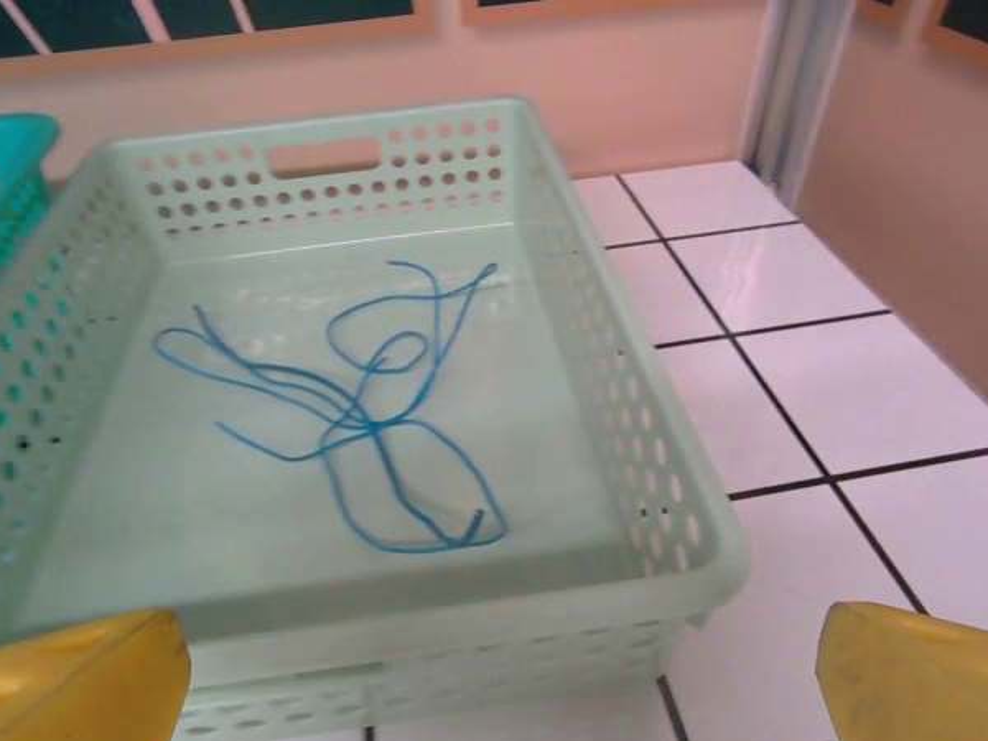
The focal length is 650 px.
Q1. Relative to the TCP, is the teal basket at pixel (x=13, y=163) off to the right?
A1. no

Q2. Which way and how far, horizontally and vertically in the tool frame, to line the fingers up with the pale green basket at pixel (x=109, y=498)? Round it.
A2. 17 centimetres to the left, 9 centimetres down

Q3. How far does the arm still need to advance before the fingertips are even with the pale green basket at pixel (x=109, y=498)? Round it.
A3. approx. 17 centimetres

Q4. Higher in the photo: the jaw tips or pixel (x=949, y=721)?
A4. the jaw tips

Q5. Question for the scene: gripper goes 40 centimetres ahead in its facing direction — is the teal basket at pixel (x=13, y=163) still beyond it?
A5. no

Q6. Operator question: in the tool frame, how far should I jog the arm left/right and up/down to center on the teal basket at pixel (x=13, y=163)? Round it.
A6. 22 centimetres to the left, 4 centimetres up

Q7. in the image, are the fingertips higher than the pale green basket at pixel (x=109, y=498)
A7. no

